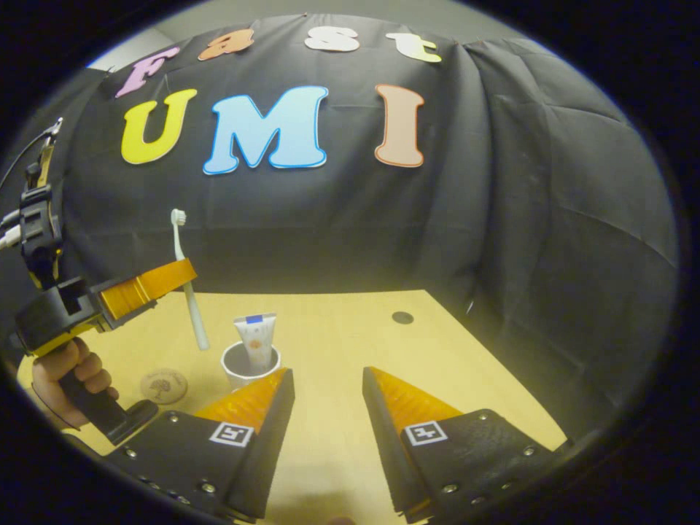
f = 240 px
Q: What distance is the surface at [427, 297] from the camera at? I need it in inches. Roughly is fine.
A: 25in.
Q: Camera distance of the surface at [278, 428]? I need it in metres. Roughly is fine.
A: 0.08m.
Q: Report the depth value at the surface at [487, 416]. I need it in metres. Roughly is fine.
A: 0.06m.
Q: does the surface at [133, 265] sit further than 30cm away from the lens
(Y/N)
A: Y.
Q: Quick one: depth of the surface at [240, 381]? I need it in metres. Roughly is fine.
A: 0.21m.
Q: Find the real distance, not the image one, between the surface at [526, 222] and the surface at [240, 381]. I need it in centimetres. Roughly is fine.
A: 78cm.
